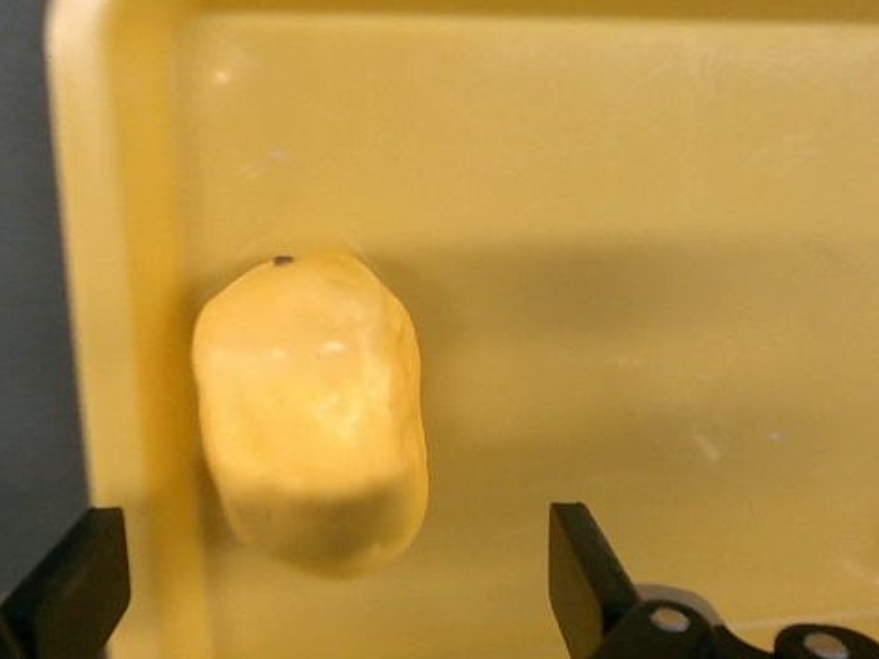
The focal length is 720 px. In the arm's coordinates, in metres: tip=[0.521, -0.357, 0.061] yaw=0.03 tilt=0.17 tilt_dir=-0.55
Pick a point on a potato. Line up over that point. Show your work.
Potato: at (315, 406)
Where the gripper would land: (335, 518)
Error right in the picture ~ -0.004 m
Error up in the picture ~ 0.029 m
Picture right, in the arm's axes = (cos(yaw), sin(yaw)) = (cos(0.03), sin(0.03)) = (1.000, 0.030)
Picture up, in the arm's axes = (-sin(yaw), cos(yaw)) = (-0.030, 1.000)
Move = error right * picture right + error up * picture up = -0.004 * (1.000, 0.030) + 0.029 * (-0.030, 1.000) = (-0.005, 0.029) m
New position = tip + move = (0.521, -0.357) + (-0.005, 0.029) = (0.516, -0.328) m
Length of the move = sqrt((-0.005)**2 + 0.029**2) = 0.029 m
Lined up to begin with (within 0.02 m)? 0.029 >= 0.02, so no
